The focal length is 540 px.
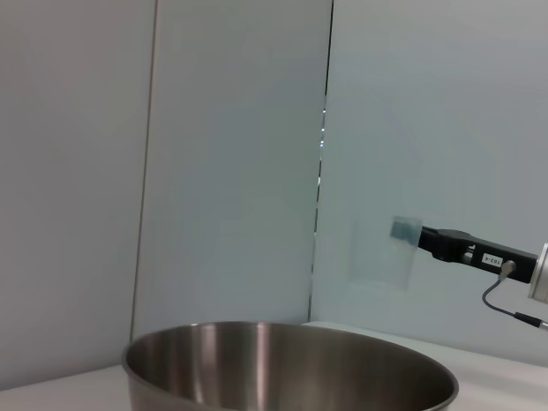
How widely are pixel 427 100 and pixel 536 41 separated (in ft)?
0.553

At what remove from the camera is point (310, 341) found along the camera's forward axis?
1.448ft

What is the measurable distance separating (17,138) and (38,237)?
0.324 ft

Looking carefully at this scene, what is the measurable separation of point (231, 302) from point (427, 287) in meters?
0.310

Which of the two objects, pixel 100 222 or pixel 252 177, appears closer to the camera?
pixel 100 222

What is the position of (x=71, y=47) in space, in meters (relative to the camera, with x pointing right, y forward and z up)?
(-0.207, 0.554, 0.162)

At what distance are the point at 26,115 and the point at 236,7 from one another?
35.5 cm

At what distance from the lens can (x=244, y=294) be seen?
2.610ft

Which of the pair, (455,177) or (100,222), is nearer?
(100,222)

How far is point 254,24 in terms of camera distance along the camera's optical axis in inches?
31.01

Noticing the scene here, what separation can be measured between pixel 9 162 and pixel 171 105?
0.710 feet

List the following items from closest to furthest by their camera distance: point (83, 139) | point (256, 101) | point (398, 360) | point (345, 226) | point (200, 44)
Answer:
point (398, 360), point (83, 139), point (200, 44), point (256, 101), point (345, 226)

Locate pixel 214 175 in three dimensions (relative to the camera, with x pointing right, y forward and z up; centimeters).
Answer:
(-8.1, 73.3, 4.0)

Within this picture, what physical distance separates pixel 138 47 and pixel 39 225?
0.762ft

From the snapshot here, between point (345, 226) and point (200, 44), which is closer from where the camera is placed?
point (200, 44)

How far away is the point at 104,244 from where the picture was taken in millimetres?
595

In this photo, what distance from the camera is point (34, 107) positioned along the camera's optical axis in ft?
1.722

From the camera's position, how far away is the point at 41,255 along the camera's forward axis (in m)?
0.538

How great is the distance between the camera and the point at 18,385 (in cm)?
52.7

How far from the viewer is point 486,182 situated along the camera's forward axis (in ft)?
2.655

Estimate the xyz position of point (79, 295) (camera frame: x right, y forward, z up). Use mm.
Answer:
(-207, 575, -96)

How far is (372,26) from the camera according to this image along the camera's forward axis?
0.917 meters

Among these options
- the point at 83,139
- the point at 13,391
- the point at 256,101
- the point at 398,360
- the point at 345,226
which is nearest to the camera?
the point at 398,360
